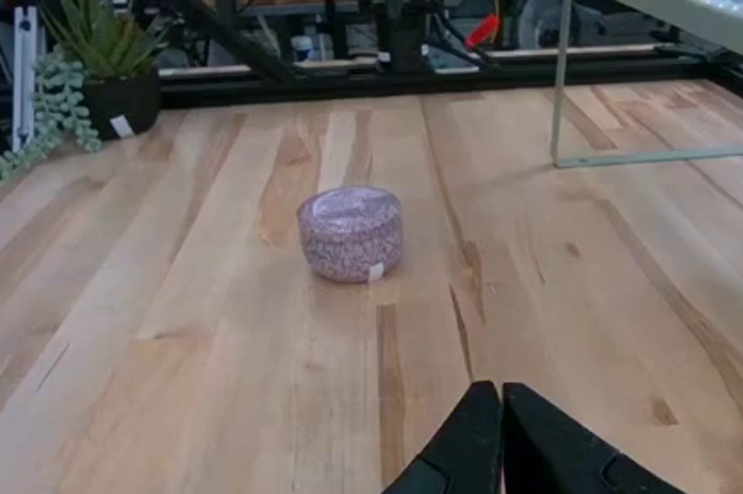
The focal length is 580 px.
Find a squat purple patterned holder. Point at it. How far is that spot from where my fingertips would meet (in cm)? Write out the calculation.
Where the fingertips would meet: pixel (509, 417), depth ≈ 10.9 cm
Squat purple patterned holder: pixel (353, 215), depth ≈ 33.3 cm
Ahead = object depth − fingertip depth = 33.3 − 10.9 = 22.4 cm
Right of the fingertips ≈ -6.8 cm
Down from the fingertips ≈ -7.9 cm
Distance = √(ahead² + right² + down²) = √(22.4² + (-6.8)² + (-7.9)²) = 24.7 cm
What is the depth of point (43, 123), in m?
0.521
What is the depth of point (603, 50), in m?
0.734
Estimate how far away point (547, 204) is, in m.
0.428
